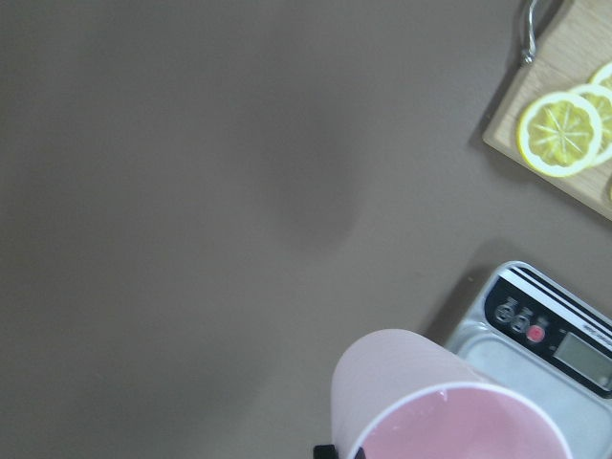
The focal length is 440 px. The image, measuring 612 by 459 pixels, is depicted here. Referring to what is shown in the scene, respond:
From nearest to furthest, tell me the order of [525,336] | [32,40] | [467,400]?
[467,400] → [32,40] → [525,336]

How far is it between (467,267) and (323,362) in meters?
0.128

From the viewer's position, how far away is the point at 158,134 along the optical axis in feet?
0.979

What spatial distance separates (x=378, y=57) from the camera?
31.0 cm

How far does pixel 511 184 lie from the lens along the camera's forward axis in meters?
0.329

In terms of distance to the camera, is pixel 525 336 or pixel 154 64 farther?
pixel 525 336

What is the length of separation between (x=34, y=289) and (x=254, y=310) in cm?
14.8

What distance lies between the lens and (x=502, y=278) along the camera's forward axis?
314 millimetres

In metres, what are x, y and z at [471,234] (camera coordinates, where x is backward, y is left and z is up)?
(-0.329, -0.122, -0.002)

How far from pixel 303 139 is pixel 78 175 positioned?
15.2 centimetres

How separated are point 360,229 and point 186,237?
122 millimetres

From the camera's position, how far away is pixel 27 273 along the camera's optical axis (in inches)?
11.68

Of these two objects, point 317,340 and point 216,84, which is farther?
point 317,340

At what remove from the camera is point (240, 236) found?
31.0 cm

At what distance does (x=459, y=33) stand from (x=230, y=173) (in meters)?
0.189

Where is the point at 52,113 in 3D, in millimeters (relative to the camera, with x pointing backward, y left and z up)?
(-290, 166, 78)

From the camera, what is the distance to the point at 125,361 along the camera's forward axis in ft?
1.014

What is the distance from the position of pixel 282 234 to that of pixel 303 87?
4.05 inches

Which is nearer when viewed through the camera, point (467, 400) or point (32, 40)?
point (467, 400)

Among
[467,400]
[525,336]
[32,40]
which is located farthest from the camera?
[525,336]

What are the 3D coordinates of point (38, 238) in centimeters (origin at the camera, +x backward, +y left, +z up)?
(-29.6, 17.8, -0.4)

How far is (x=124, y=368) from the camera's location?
12.18 inches

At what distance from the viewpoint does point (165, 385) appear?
313 mm
